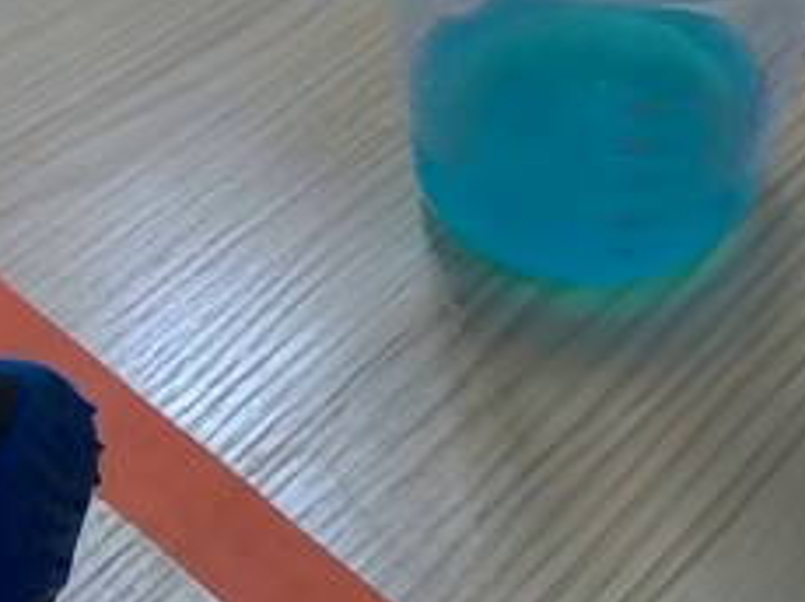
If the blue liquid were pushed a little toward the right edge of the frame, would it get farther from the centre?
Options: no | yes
yes
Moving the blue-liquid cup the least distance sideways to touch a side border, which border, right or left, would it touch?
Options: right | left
right
